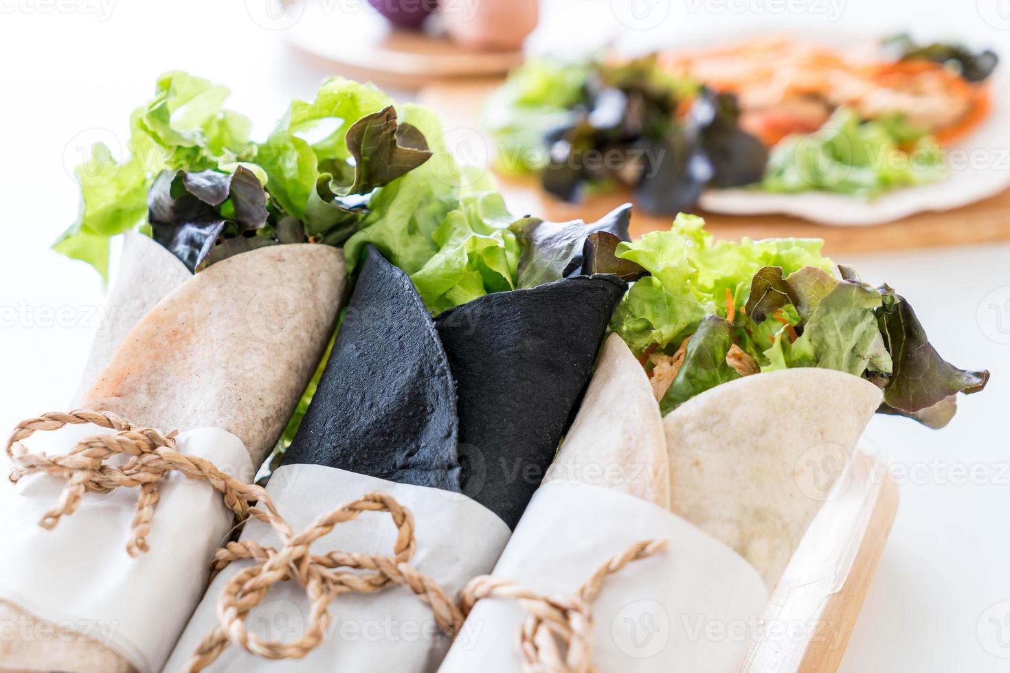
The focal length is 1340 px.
Q: Does a 4.1 in opening suffice to grasp the black charcoal tortilla wrap at column 457, row 384 across its width?
[A] Yes
[B] No
A: A
Q: Find the distance between the whole wheat tortilla wrap at column 723, row 449 and the camera.
[A] 20 in
[B] 32 in
[C] 13 in
A: C
Q: Please report the distance between the lens and the black charcoal tortilla wrap at column 457, row 384.
[A] 7 in
[B] 13 in
A: B
